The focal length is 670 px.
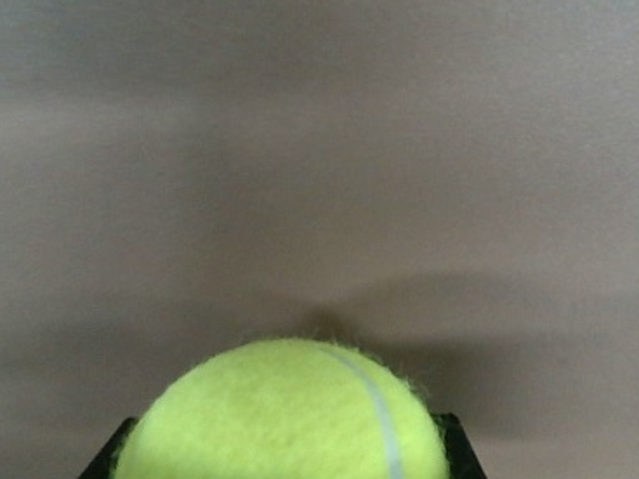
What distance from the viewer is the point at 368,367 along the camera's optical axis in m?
0.136

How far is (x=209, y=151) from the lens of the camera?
0.143m

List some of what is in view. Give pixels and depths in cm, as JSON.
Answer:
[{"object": "ball", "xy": [278, 478], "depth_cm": 11.2}]

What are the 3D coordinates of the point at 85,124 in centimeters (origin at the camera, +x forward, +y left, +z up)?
(14.3, 5.0, 2.5)

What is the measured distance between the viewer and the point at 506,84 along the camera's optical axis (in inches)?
5.16

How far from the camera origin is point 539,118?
5.25 inches

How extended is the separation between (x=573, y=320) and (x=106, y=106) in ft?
0.370

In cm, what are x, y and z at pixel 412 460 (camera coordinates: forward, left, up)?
(11.9, -1.6, -3.9)

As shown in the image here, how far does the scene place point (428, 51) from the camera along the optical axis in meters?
0.130

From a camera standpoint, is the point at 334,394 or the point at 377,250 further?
the point at 377,250

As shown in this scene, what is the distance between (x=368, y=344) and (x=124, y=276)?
0.059 metres

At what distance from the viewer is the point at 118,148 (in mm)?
145

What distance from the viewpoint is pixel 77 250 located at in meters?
0.156

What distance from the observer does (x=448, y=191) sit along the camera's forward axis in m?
0.142

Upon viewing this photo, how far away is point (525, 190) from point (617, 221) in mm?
21

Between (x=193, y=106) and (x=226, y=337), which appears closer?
(x=193, y=106)

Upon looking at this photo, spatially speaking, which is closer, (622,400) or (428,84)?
(428,84)
